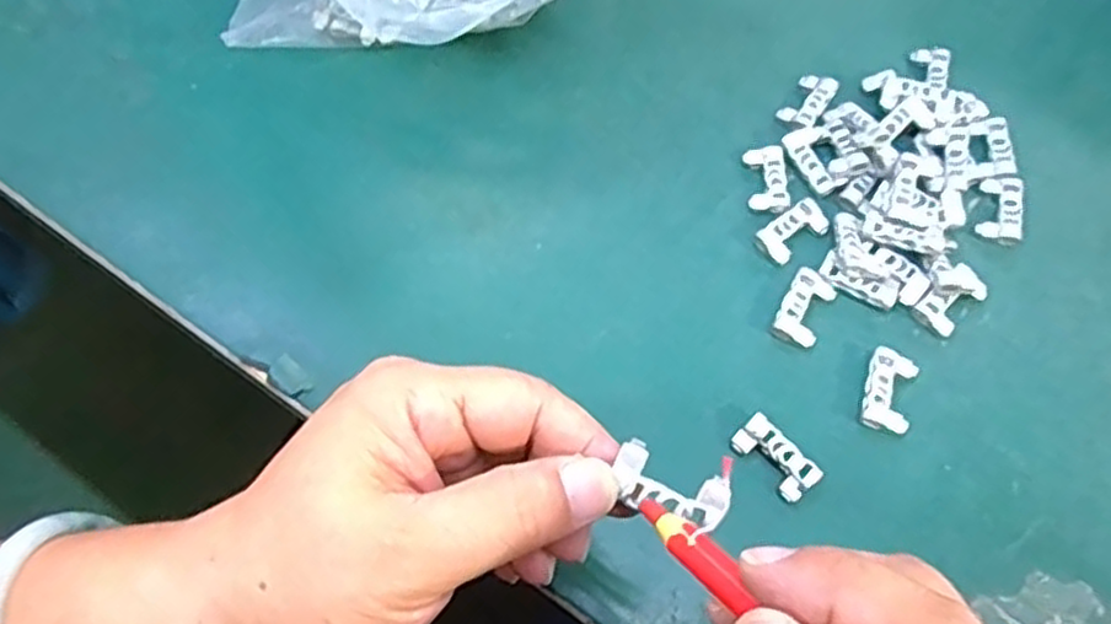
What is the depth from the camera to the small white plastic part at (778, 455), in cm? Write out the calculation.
Edge pixels: (742, 425), (808, 490)
Real size across the view: about 3.2 cm
Size in the image = sqrt((808 - 742)^2 + (490 - 425)^2) = 93 px
Focal length: about 830 px
Depth = focal length * real size / size in the image = 830 * 3.2 / 93 = 28.6 cm
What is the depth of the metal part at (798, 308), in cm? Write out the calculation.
Edge pixels: (820, 274), (790, 341)
Real size across the view: about 2.8 cm
Size in the image = sqrt((820 - 790)^2 + (341 - 274)^2) = 73 px
Depth = focal length * real size / size in the image = 830 * 2.8 / 73 = 31.8 cm
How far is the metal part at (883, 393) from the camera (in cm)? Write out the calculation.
Edge pixels: (895, 350), (880, 430)
Real size across the view: about 3.0 cm
Size in the image = sqrt((895 - 880)^2 + (430 - 350)^2) = 81 px
Depth = focal length * real size / size in the image = 830 * 3.0 / 81 = 30.7 cm
